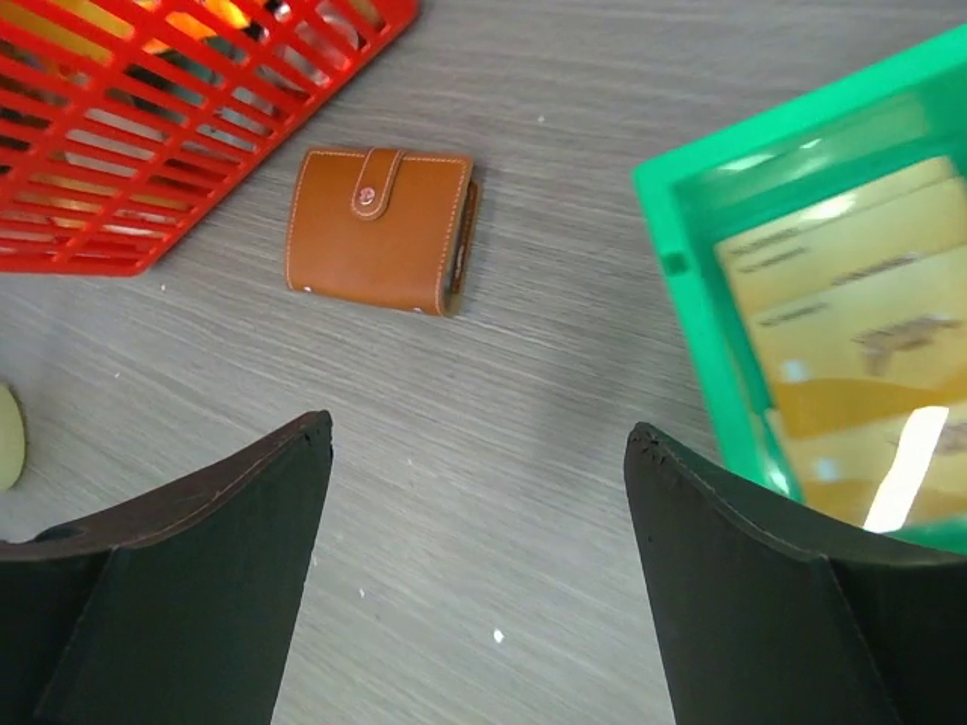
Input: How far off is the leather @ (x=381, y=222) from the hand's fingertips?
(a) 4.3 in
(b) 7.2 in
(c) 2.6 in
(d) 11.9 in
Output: (b)
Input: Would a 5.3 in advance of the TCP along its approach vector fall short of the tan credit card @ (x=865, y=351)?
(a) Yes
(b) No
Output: (b)
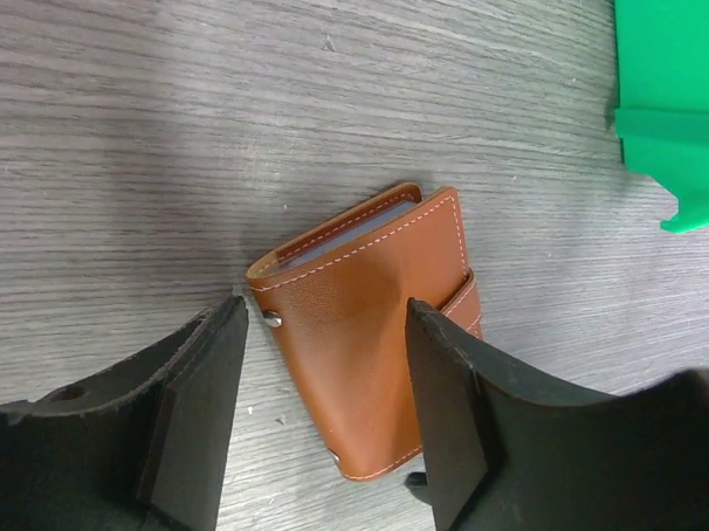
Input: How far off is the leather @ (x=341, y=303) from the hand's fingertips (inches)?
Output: 0.2 in
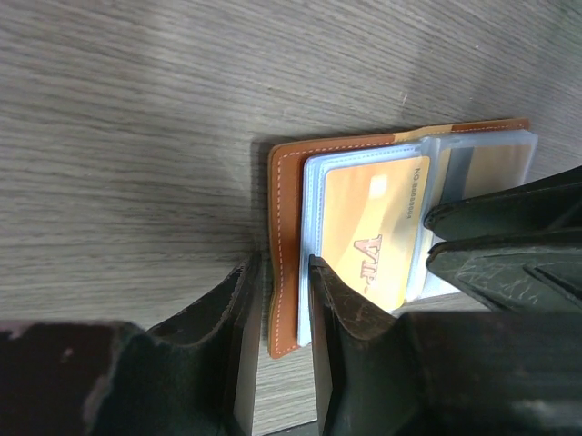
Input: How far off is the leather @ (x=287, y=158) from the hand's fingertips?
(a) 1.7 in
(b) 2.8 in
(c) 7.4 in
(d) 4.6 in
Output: (a)
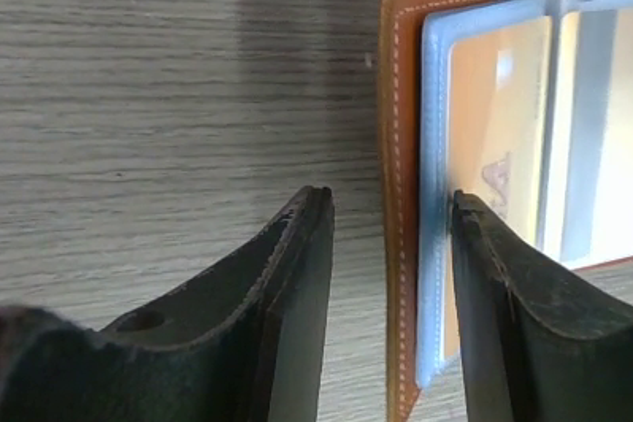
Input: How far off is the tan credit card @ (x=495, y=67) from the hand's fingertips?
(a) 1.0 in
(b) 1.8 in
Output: (b)
